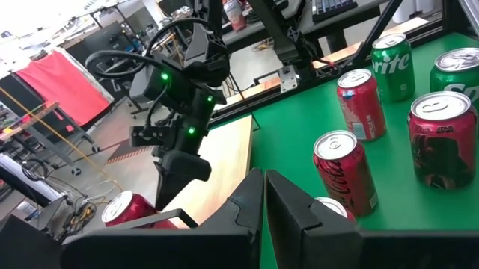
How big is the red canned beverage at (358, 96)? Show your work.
True size ≈ 13.0 cm
Edges: (353, 70), (368, 140)
Size in pixels = sqrt((368 - 353)^2 + (140 - 70)^2) = 72 px
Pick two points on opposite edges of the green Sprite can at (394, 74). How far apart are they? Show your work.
True size ≈ 12.9 cm
Edges: (387, 35), (399, 100)
Size in pixels = sqrt((399 - 387)^2 + (100 - 35)^2) = 66 px
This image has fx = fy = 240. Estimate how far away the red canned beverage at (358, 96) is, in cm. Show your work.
Distance = focal length * true size / size in pixels = 240 * 13.0 / 72 = 43.3 cm
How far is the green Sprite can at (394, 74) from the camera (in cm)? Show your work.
Distance = focal length * true size / size in pixels = 240 * 12.9 / 66 = 46.9 cm
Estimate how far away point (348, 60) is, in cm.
66.5
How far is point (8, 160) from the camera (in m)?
2.663
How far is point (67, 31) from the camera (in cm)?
473.7
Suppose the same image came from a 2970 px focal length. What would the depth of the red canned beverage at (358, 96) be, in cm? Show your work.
Distance = focal length * true size / size in pixels = 2970 * 13.0 / 72 = 536.2 cm
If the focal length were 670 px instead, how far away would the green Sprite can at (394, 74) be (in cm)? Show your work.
Distance = focal length * true size / size in pixels = 670 * 12.9 / 66 = 131.0 cm
